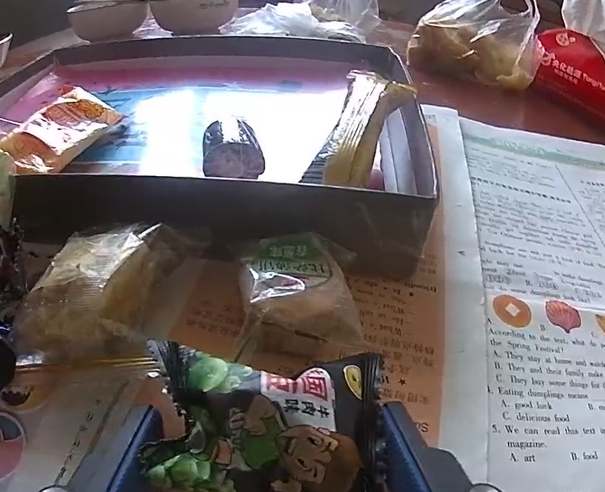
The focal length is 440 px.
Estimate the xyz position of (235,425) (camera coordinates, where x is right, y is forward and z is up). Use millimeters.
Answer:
(-16, 96, -42)

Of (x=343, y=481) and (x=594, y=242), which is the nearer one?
(x=343, y=481)

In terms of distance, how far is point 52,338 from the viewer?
0.382 feet

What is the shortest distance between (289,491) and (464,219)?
0.517ft

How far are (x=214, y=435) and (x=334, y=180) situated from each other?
0.109 m

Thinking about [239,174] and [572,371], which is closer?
[572,371]

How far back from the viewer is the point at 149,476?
8.8 cm

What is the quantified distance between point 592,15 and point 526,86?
0.436 ft

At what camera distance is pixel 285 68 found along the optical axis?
331 mm

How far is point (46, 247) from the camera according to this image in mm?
176

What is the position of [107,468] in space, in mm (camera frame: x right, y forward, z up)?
(-41, 76, -46)

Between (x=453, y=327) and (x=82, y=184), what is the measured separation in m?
0.153

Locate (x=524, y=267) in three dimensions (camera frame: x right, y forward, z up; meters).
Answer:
(0.105, 0.186, -0.008)

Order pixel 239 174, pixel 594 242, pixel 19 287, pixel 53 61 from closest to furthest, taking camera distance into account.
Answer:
pixel 19 287, pixel 239 174, pixel 594 242, pixel 53 61

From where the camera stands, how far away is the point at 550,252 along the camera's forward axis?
0.200m

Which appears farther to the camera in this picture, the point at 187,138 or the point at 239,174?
the point at 187,138

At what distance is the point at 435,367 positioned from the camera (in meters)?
0.141

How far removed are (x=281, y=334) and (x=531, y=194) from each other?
0.196 metres

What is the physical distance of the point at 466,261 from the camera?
0.604 ft

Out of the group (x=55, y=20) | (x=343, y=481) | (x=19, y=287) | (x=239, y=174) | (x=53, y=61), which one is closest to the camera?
(x=343, y=481)

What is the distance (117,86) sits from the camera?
1.029 feet

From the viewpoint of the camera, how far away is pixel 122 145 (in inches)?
9.10

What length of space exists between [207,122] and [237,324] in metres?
0.150
